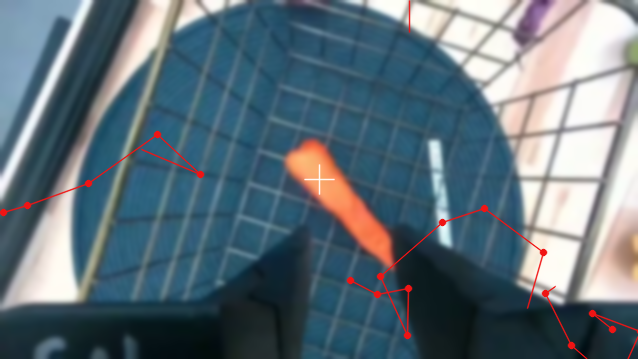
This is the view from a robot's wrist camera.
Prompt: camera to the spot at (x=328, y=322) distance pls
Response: Approx. 26.9 cm

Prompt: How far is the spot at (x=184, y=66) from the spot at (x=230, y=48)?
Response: Approx. 4.2 cm

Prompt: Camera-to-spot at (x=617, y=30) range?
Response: Approx. 27.2 cm

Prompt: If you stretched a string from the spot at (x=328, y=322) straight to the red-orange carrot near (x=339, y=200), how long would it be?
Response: Approx. 10.8 cm

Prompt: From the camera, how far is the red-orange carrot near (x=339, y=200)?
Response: Approx. 23.8 cm

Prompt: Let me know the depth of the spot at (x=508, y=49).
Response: Approx. 27.3 cm

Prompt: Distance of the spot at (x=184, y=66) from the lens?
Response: Approx. 27.1 cm

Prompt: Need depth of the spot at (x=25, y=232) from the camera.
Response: Approx. 27.0 cm

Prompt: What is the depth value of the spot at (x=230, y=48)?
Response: Approx. 27.2 cm

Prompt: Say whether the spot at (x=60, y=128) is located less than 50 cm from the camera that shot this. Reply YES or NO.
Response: YES

